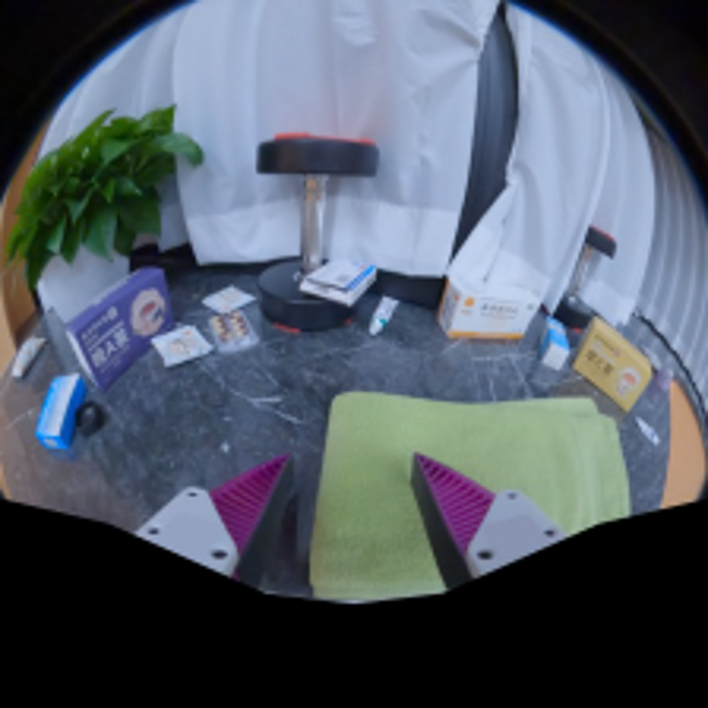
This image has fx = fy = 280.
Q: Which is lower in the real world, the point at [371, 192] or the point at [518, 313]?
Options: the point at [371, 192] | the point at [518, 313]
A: the point at [518, 313]
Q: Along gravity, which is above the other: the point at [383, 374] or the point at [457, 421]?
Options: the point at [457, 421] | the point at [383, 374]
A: the point at [457, 421]
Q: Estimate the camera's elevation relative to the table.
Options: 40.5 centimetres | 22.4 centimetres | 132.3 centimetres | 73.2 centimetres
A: 22.4 centimetres
